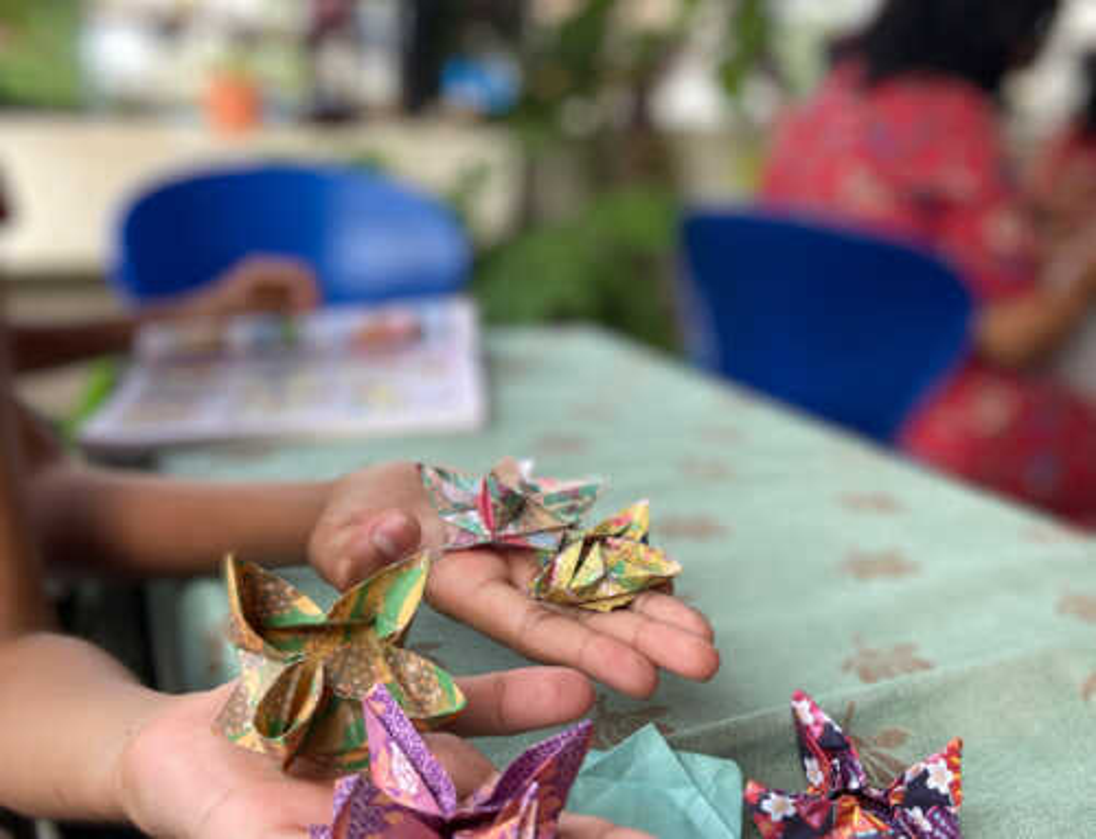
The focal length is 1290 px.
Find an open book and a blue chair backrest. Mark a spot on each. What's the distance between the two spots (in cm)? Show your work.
Open book: pixel (301, 377), depth ~ 100.2 cm
Blue chair backrest: pixel (297, 226), depth ~ 166.8 cm
Gap in the image plane ~ 25.4 cm
Depth gap = 166.8 - 100.2 = 66.6 cm
Distance = sqrt(gap in the image plane**2 + depth gap**2) = sqrt(25.4**2 + 66.6**2) = 71.3 cm
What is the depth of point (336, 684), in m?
0.50
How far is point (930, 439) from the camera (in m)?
1.44
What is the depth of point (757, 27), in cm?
225.1
